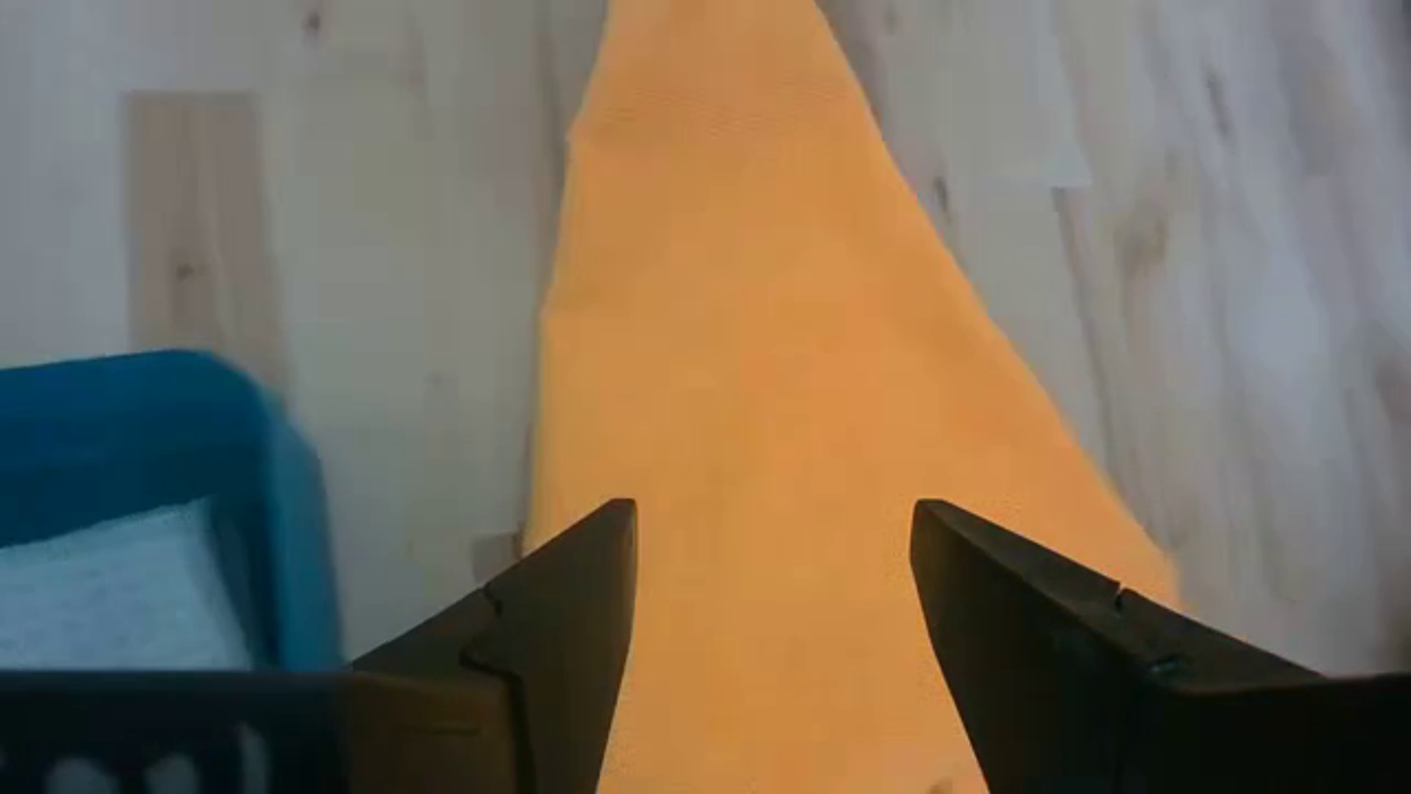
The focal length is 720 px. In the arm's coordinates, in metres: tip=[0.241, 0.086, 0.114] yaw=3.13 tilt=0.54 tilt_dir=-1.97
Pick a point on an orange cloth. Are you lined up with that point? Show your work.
Orange cloth: pixel (790, 387)
Spot straight below the gripper: (651, 511)
Offset right in the image ~ 0.048 m
Offset up in the image ~ 0.045 m
Image right, in the arm's axes = (cos(yaw), sin(yaw)) = (cos(3.13), sin(3.13)) = (-1.000, 0.012)
Image up, in the arm's axes = (-sin(yaw), cos(yaw)) = (-0.012, -1.000)
Move = offset right * image right + offset up * image up = 0.048 * (-1.000, 0.012) + 0.045 * (-0.012, -1.000) = (-0.049, -0.044) m
Goal = tip + move = (0.241, 0.086) + (-0.049, -0.044) = (0.192, 0.042) m
Distance to move = sqrt((-0.049)**2 + (-0.044)**2) = 0.066 m
Lined up (within 0.02 m)? 0.066 >= 0.02, so no
